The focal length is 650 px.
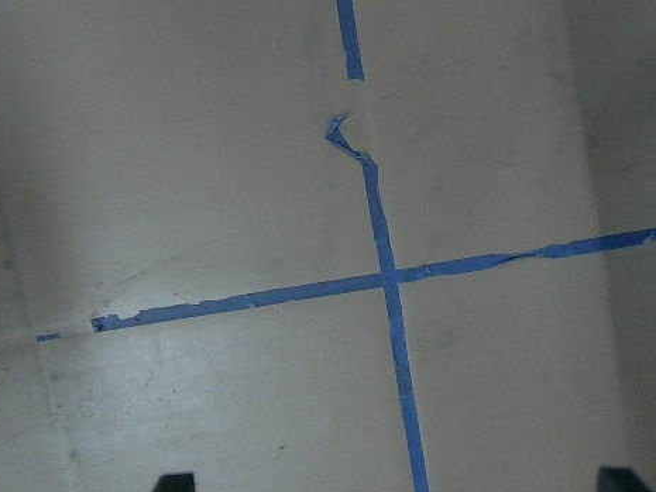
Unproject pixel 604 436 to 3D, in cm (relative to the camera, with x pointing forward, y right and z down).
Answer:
(45.7, 19.6, 13.5)

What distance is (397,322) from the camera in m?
0.453

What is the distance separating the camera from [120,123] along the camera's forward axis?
1.448 feet

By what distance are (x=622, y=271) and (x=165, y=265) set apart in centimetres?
31.4

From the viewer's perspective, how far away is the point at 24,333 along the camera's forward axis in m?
0.466

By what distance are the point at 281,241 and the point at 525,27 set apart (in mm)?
214

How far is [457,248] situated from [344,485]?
190mm

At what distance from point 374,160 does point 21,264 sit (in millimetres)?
255

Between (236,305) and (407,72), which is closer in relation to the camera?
(407,72)

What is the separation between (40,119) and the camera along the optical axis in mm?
443

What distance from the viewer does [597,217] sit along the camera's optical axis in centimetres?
43.5

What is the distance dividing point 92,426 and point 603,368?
36.5 cm

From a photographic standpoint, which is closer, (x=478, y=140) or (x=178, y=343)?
(x=478, y=140)

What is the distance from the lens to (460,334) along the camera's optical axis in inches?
17.80

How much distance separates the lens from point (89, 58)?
0.436 meters

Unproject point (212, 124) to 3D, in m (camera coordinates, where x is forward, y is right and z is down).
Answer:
(0.439, -0.077, -0.081)

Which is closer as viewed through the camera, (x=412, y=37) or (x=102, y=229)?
(x=412, y=37)

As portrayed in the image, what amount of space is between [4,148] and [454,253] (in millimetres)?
314

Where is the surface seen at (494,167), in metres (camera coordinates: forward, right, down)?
(0.434, 0.112, -0.053)

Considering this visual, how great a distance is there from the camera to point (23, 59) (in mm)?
438

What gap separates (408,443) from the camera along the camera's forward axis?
0.466 metres
